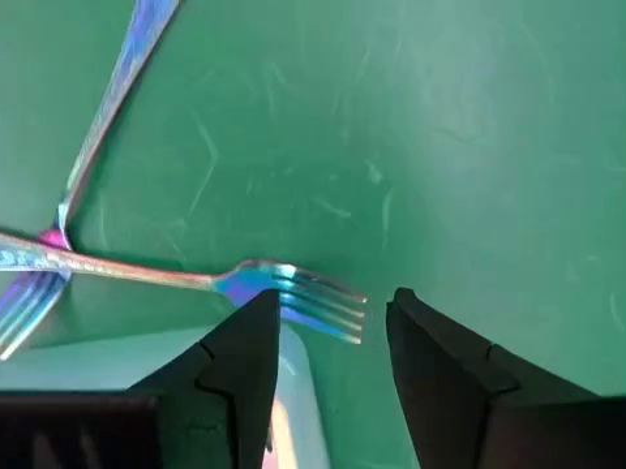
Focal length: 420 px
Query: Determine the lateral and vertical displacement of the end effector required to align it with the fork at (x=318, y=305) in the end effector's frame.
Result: 2 mm to the right, then 42 mm down
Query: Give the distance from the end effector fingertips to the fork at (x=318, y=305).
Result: 86 mm
